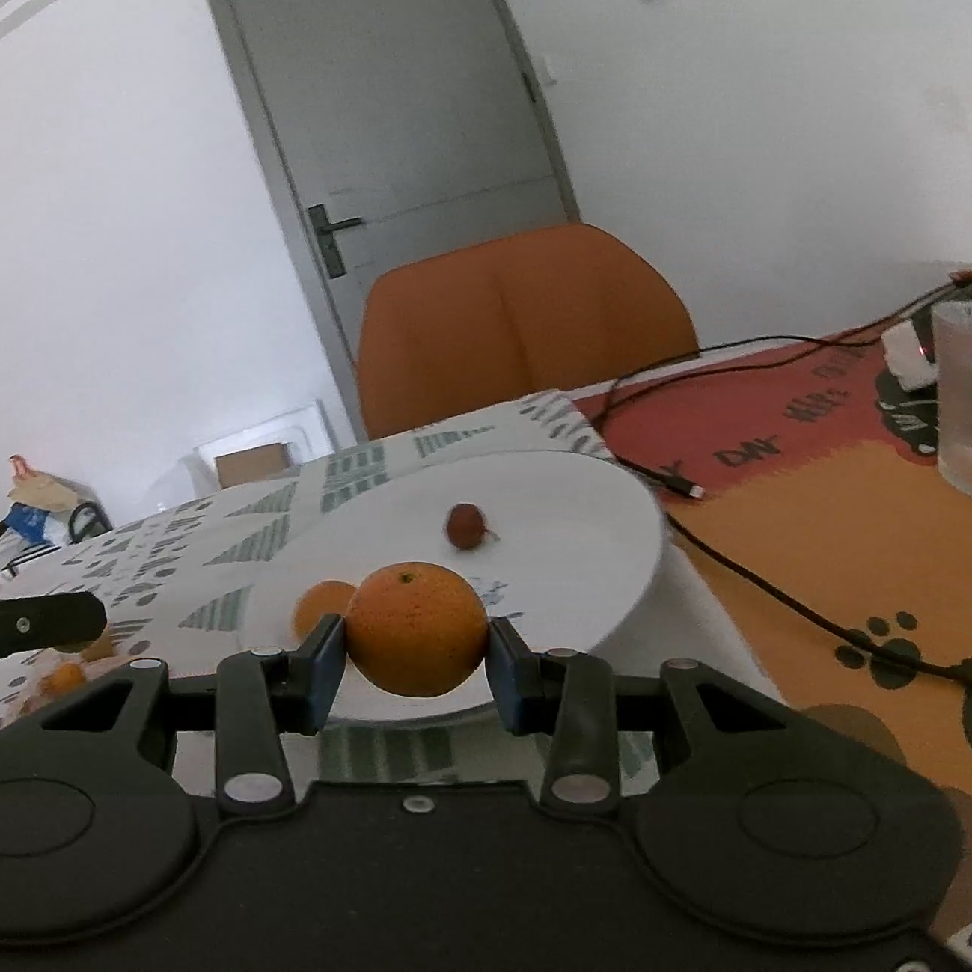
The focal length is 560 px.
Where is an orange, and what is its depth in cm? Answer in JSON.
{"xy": [416, 630], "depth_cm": 12.1}
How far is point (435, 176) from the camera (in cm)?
148.9
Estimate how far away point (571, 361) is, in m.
0.762
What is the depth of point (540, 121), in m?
1.416
